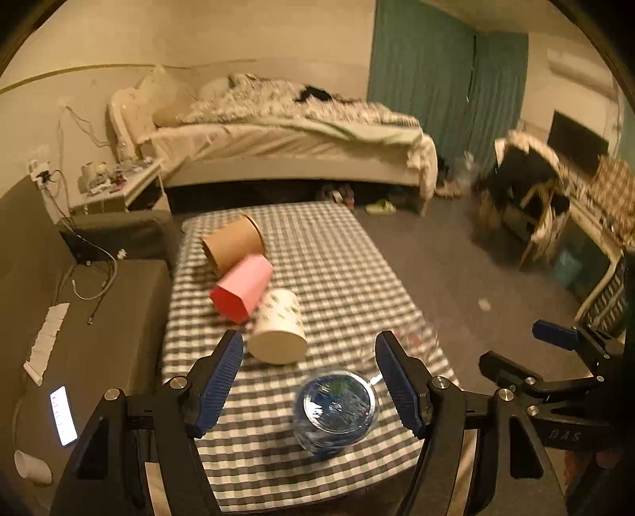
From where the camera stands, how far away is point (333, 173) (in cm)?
140.1

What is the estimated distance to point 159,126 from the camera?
48.09 inches

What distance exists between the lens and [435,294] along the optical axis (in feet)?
3.624

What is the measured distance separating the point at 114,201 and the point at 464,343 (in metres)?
1.632

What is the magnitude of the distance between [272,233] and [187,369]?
12.47 inches

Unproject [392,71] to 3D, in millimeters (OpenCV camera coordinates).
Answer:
(1013, -2397, 2059)

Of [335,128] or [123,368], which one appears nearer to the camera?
[123,368]

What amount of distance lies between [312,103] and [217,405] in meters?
1.870

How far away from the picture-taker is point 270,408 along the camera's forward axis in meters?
0.253

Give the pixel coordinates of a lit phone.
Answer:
[64, 415]

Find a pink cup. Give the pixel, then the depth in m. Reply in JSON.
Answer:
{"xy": [243, 287], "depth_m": 0.315}

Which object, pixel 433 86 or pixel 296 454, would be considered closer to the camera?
pixel 296 454

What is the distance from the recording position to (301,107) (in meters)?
1.290

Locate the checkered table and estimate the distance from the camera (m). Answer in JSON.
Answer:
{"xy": [330, 254], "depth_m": 0.464}

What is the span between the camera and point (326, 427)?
15.5cm

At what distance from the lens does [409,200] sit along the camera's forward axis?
1770 mm

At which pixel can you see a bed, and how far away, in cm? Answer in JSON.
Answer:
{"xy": [278, 135], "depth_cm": 122.1}

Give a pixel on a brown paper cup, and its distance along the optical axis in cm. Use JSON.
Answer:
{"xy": [234, 243], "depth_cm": 36.7}

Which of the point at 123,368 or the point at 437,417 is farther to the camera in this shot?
the point at 123,368

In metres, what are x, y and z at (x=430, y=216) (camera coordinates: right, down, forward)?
(0.949, -0.434, 1.702)

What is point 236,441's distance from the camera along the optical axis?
0.217m

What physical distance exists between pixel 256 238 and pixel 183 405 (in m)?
0.334

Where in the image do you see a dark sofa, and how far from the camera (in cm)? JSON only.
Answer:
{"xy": [99, 318], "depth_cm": 51.5}
